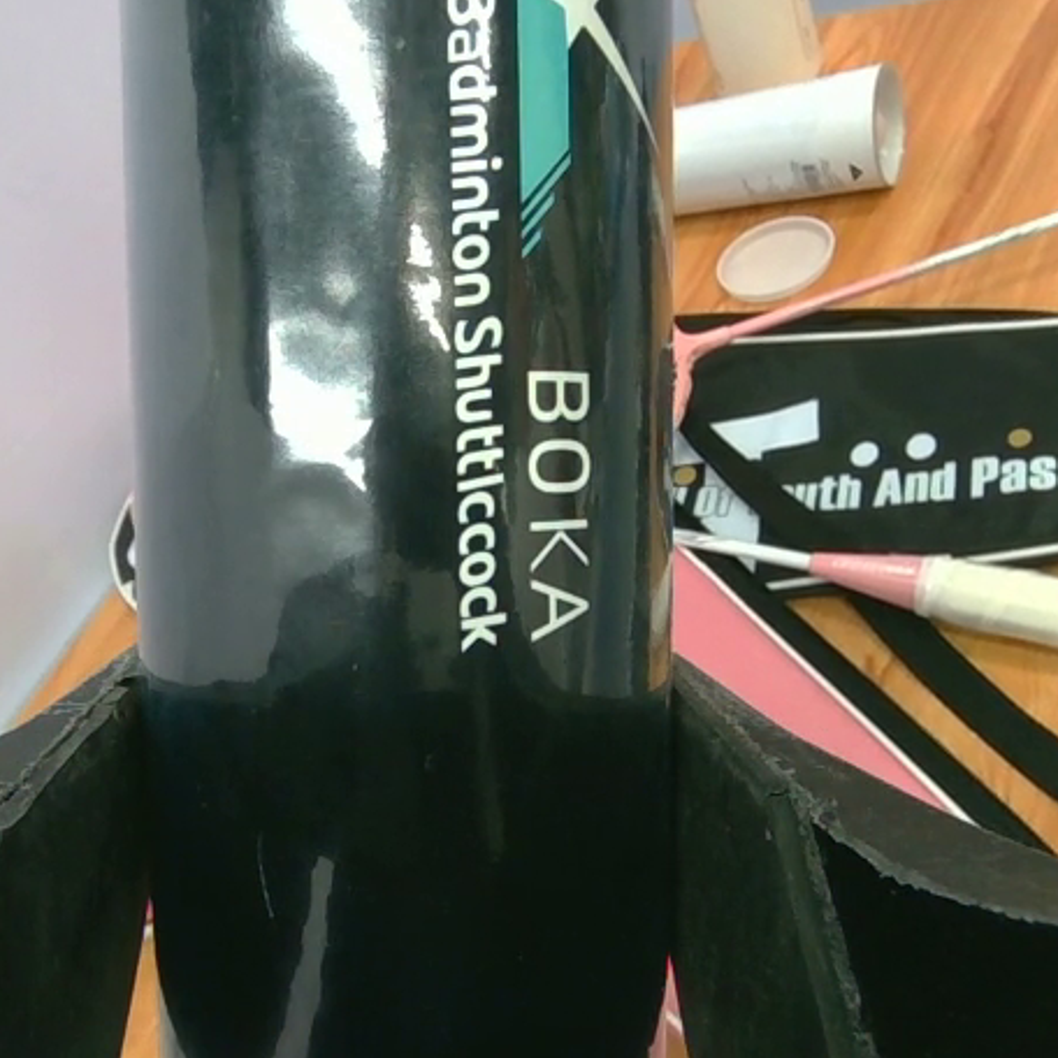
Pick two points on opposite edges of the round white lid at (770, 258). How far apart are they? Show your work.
Actual size ≈ 6.4 cm
Edges: (720, 258), (831, 258)
Size in the image = 831 − 720 = 111 px
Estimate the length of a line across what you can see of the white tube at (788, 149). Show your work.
Actual size ≈ 6.2 cm
Edges: (781, 89), (795, 197)
Size in the image = √((795 − 781)² + (197 − 89)²) = 109 px
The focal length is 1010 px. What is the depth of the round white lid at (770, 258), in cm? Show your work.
Depth = focal length × actual size ÷ size in the image = 1010 × 6.4 ÷ 111 = 58.2 cm
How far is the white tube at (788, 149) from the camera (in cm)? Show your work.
Depth = focal length × actual size ÷ size in the image = 1010 × 6.2 ÷ 109 = 57.4 cm
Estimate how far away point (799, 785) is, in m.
0.10
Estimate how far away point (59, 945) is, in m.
0.10
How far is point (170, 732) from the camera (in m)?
0.11
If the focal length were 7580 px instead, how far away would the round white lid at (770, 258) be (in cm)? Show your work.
Depth = focal length × actual size ÷ size in the image = 7580 × 6.4 ÷ 111 = 437.0 cm
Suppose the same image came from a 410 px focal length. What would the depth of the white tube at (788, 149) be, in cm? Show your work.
Depth = focal length × actual size ÷ size in the image = 410 × 6.2 ÷ 109 = 23.3 cm
